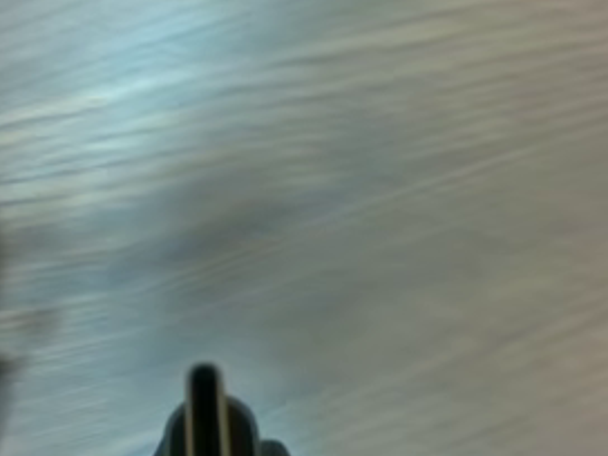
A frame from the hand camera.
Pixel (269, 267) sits 352 millimetres from the camera.
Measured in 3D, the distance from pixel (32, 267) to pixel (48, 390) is 60 millimetres.
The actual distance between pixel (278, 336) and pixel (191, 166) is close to 93 millimetres.
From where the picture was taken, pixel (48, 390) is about 339 millimetres away.
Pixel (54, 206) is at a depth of 330 millimetres.
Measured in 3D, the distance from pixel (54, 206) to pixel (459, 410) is 226 millimetres.
